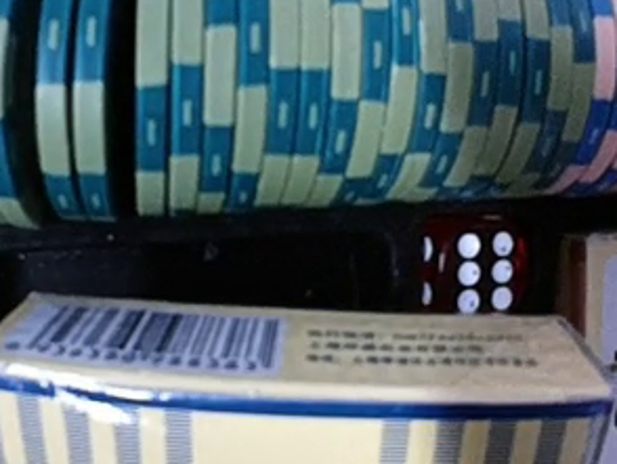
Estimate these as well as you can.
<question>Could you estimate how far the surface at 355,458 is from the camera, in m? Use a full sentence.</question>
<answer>The surface at 355,458 has a depth from the camera of 0.063 m.</answer>
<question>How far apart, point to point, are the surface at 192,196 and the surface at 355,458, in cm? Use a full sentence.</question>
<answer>The 3D distance between the surface at 192,196 and the surface at 355,458 comes to 3.5 cm.</answer>
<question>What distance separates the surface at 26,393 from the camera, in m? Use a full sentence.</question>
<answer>The estimated depth of the surface at 26,393 from the camera is 0.063 m.</answer>
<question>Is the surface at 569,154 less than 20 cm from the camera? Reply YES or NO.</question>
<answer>YES</answer>
